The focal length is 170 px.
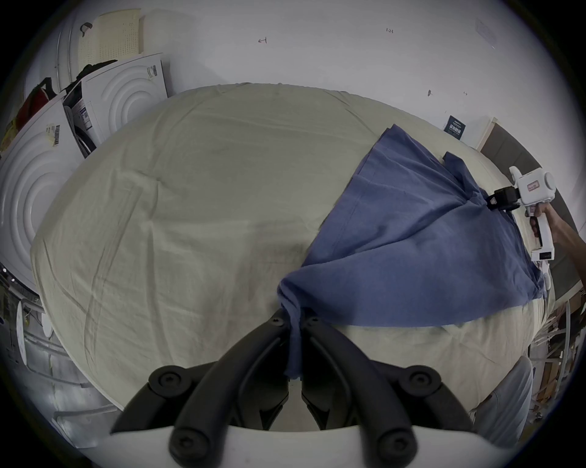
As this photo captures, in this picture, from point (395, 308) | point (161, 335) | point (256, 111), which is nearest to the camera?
point (161, 335)

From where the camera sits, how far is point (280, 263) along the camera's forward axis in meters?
0.138

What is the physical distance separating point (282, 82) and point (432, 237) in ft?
3.392

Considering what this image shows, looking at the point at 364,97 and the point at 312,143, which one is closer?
the point at 312,143

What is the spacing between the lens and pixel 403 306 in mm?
129

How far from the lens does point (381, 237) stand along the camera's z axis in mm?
159

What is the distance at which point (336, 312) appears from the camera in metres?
0.124

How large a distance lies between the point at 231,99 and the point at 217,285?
532 mm

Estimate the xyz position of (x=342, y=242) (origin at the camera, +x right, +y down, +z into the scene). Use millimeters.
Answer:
(44, 7, 153)

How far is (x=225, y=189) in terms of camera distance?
176 mm

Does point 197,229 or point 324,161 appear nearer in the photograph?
point 197,229

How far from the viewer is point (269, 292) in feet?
0.408

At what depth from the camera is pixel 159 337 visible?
0.093m

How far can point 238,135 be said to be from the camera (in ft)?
0.806

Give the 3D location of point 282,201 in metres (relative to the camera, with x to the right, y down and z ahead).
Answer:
(-0.011, -0.034, 0.172)

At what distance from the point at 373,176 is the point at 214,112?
379 millimetres

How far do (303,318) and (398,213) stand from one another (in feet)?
0.533

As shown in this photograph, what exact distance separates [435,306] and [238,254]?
0.198m

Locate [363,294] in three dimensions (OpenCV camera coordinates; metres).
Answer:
(0.057, 0.049, 0.128)

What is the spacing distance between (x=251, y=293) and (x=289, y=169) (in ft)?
0.483

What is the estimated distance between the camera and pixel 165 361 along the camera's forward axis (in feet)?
0.277

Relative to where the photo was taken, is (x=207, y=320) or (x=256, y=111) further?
(x=256, y=111)

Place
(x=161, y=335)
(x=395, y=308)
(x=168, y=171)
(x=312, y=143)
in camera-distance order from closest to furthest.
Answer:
1. (x=161, y=335)
2. (x=395, y=308)
3. (x=168, y=171)
4. (x=312, y=143)
